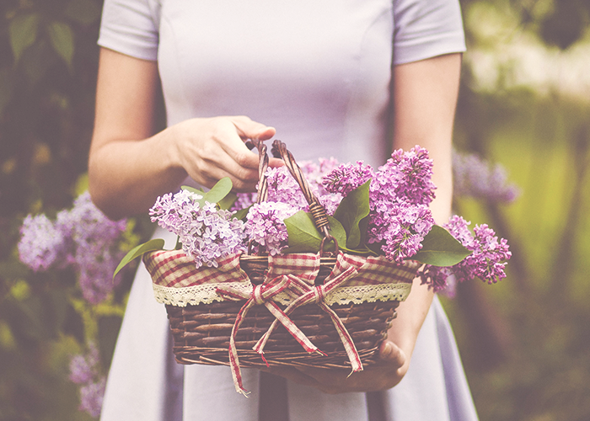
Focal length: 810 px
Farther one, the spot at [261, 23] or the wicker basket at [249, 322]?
the spot at [261, 23]
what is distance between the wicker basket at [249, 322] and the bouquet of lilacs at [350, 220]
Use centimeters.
roughly 15.4 centimeters
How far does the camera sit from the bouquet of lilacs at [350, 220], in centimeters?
roughly 88.2 centimeters
